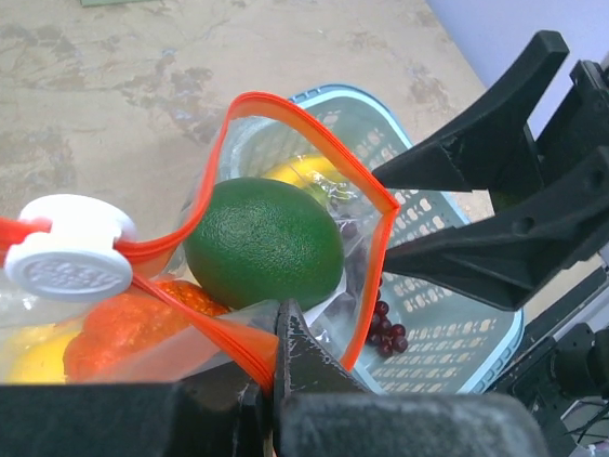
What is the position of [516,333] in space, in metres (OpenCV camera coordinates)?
(0.188, 0.093, 0.369)

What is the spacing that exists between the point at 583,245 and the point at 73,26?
60.8 centimetres

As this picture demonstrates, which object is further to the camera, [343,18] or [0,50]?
[343,18]

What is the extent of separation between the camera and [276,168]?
0.445 metres

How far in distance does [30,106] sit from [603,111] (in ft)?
1.763

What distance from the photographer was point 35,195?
1.442ft

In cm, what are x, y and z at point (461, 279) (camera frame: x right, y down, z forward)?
(8.6, 2.8, 22.9)

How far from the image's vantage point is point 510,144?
0.241 meters

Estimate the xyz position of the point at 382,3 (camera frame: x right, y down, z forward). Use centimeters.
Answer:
(14.5, -41.7, 78.5)

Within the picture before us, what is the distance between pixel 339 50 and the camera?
69.4cm

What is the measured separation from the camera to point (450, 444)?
3.0 centimetres

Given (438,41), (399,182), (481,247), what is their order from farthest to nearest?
1. (438,41)
2. (399,182)
3. (481,247)

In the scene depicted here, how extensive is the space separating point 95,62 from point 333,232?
0.475 meters

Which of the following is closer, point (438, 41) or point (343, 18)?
point (343, 18)

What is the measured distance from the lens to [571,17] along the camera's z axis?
26.93 inches

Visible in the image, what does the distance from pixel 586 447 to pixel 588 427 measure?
0.088 feet

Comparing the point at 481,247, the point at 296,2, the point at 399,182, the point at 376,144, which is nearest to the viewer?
the point at 481,247

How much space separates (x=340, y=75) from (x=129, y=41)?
311 mm

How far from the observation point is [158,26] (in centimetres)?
58.3

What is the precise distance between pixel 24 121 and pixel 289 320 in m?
0.487

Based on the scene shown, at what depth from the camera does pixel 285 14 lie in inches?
26.80

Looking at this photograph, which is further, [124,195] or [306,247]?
[124,195]

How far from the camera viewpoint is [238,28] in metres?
0.634
